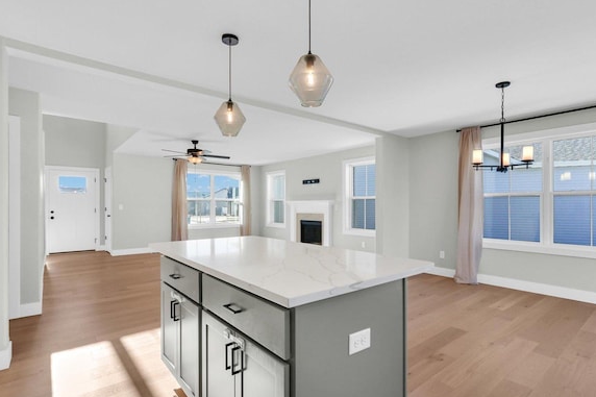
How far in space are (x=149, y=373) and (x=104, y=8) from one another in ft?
8.23

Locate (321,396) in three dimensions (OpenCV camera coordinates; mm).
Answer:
(92, 756, 1199)

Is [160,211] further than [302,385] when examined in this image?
Yes

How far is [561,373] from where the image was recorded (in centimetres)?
222

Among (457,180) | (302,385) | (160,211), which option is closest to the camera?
(302,385)

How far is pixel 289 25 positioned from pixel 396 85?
1.54 meters

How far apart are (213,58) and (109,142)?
640cm

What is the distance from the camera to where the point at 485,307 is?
361 centimetres

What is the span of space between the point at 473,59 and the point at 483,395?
257 centimetres

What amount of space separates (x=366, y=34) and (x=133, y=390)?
295cm

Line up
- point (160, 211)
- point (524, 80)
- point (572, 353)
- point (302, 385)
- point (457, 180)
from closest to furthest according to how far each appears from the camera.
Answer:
1. point (302, 385)
2. point (572, 353)
3. point (524, 80)
4. point (457, 180)
5. point (160, 211)

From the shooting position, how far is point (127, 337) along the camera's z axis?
117 inches

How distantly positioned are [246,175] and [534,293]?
7.39 meters

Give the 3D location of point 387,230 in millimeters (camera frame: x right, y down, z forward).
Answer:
(1513, 544, 5235)

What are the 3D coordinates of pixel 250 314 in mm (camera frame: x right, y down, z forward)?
(-193, 476, 1304)

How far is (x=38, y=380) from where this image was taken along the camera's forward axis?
2.28 metres

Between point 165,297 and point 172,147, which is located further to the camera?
point 172,147

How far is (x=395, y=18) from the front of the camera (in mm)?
2054

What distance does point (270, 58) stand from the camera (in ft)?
8.80

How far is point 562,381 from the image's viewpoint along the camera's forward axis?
212 centimetres

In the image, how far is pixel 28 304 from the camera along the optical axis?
11.9 feet

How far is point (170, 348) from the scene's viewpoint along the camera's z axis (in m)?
2.19

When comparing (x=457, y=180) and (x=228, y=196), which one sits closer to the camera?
(x=457, y=180)
